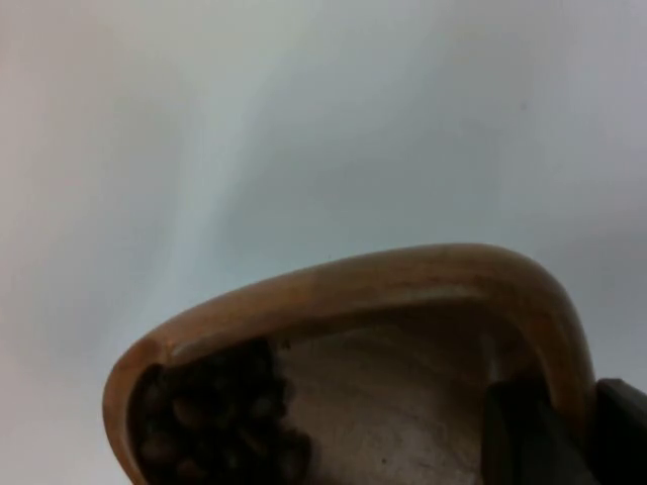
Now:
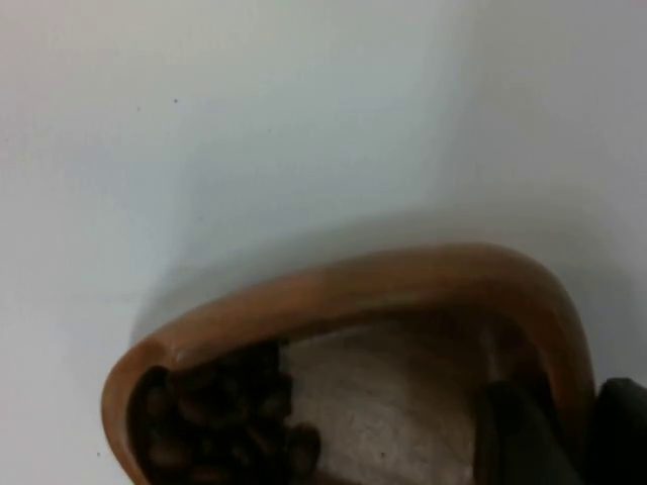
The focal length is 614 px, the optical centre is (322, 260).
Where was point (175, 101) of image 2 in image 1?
[338, 251]
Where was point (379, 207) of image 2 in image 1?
hidden
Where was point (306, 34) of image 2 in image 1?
[415, 226]
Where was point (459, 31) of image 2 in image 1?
[497, 237]
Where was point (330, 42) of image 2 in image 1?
[427, 232]
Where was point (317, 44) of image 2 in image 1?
[420, 232]
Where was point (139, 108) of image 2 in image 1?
[317, 252]
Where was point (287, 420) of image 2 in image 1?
moved
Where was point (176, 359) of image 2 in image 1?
moved
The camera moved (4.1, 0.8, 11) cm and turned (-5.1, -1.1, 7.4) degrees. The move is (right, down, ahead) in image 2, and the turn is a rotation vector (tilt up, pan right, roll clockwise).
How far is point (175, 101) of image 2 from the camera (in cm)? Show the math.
Match in image 1: (338, 251)
Lens distortion: small
Corrected for the turn = (338, 251) rotated by (5.1, 1.1, -7.4) degrees = (345, 193)
Disparity in x = 345 − 175 = 170 px
Pixels from centre = 345 − 322 = 23 px
Depth = (focal length × move right − pixels from centre × move ahead) / disparity = (614 × 4.1 − 23 × 11) / 170 = (2517.4 − 253) / 170 = 2264.4 / 170 = 13.3 cm
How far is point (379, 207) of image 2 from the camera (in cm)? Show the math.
Match in image 1: hidden, so can't triangulate
Estimated depth ≈ 13.5 cm
